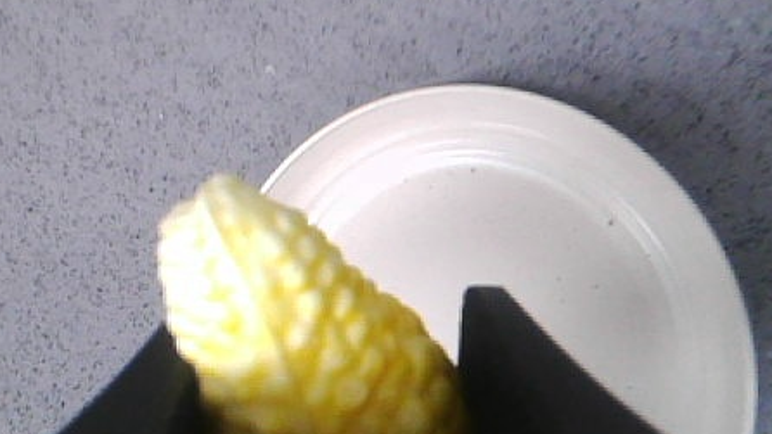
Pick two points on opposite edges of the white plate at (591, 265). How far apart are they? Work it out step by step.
Real size: about 16.9 cm
Endpoints: (305, 141), (750, 334)
Size in the image = sqrt((750 - 305)^2 + (334 - 141)^2) = 485 px
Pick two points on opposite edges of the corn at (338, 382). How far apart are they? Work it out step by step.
Real size: about 3.0 cm
Endpoints: (207, 408), (446, 361)
Size in the image = sqrt((446 - 207)^2 + (408 - 361)^2) = 244 px
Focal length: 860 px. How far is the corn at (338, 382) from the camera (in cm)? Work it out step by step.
Distance = focal length * real size / size in the image = 860 * 3.0 / 244 = 10.6 cm
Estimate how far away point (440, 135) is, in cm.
33.2
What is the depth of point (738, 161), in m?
0.309
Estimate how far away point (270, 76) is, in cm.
38.4
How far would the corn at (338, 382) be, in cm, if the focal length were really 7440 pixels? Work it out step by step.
Distance = focal length * real size / size in the image = 7440 * 3.0 / 244 = 91.5 cm
